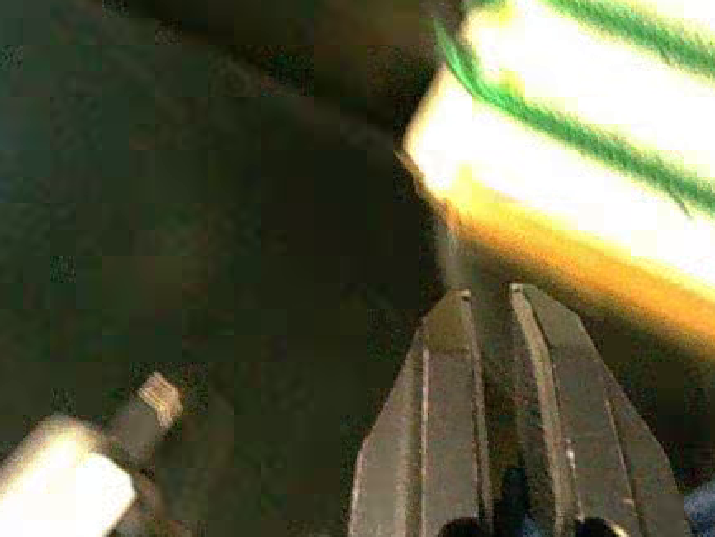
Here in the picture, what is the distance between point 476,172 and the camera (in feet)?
0.635

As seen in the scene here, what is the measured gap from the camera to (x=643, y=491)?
69 mm

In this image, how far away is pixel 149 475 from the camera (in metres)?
0.189

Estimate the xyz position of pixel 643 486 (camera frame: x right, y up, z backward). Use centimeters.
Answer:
(3.0, -2.3, -6.9)

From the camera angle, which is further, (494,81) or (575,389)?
(494,81)

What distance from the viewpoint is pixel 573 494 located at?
0.221 ft

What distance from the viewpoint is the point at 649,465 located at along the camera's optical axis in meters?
0.071

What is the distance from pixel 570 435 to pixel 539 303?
29mm

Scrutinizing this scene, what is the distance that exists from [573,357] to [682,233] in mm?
120

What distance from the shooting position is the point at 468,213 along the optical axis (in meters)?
0.200

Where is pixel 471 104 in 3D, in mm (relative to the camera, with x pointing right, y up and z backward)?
(34, 49, -196)

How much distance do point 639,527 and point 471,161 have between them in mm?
141

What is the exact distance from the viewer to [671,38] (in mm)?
173

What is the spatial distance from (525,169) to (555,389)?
119 millimetres

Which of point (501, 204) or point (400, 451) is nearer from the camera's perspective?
point (400, 451)

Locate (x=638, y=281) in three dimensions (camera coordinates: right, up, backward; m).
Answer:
(0.085, -0.004, -0.195)

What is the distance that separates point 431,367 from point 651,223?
12.5cm

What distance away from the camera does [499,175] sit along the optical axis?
18.9cm

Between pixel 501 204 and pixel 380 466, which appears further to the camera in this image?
pixel 501 204

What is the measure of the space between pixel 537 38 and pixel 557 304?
0.111 m

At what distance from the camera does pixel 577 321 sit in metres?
0.092
